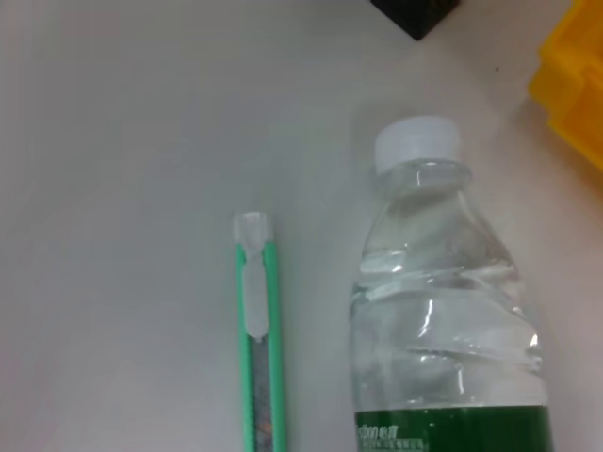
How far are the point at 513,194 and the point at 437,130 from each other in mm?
42

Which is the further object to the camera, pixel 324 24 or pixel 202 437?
pixel 324 24

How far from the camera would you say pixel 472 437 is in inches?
6.00

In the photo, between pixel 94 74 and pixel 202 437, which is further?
pixel 94 74

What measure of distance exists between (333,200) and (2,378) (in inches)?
5.71

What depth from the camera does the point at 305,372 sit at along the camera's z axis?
21.4 centimetres

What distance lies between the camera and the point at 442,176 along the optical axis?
199mm

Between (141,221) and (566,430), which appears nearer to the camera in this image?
(566,430)

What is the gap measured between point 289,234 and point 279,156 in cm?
3.3

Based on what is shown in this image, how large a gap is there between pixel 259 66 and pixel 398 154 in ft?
0.248

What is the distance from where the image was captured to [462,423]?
154 millimetres

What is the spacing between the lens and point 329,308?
219 millimetres

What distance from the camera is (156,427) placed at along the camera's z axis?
21.4cm

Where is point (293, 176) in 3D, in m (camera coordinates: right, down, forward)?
(-0.006, -0.021, 0.231)

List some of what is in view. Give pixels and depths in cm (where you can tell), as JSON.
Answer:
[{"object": "bottle", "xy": [442, 321]}, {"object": "green art knife", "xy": [257, 329], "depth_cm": 20.9}]

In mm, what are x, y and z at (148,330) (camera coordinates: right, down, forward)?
(-62, 40, 221)

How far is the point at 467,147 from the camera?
22.8 centimetres

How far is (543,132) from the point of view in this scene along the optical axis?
227 mm
